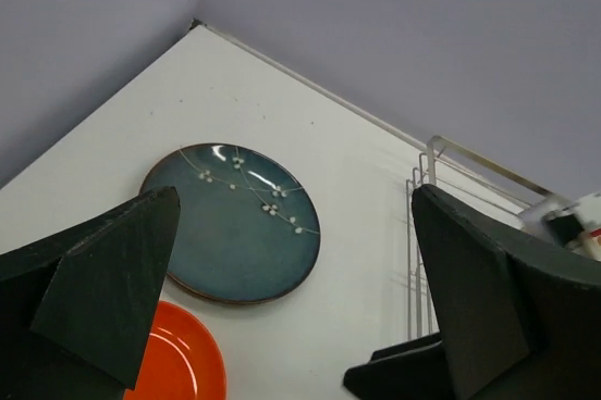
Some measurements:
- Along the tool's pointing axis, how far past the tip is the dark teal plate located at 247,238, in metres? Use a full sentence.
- Measured along the approach axis, the fingertips are short of the dark teal plate located at 247,238 by 0.143 m.
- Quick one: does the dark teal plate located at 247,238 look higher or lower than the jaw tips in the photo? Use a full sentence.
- The dark teal plate located at 247,238 is lower in the photo.
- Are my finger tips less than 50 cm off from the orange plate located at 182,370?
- yes
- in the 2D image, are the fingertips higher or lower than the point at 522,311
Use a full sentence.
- In the 2D image, the fingertips appear higher than the point at 522,311.
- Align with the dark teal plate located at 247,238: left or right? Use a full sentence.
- To center on the dark teal plate located at 247,238, the arm must translate left.
